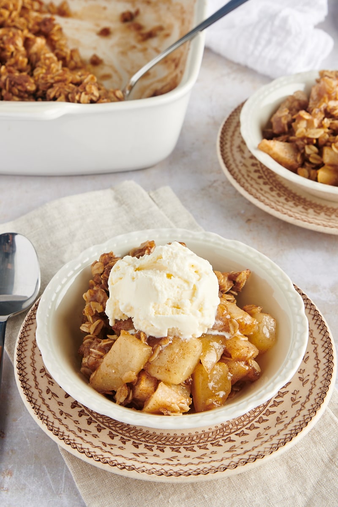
Measured from the camera, the white bowl seen at (222, 259) is 0.456 metres away.
Measured from the camera, the diced pear piece seen at (121, 363) is 0.398 metres away.
Measured from the camera, the pear crisp serving seen at (170, 330) is 0.404 metres away.
Measured from the camera, the scoop of vanilla ice cream is 0.402 metres away.
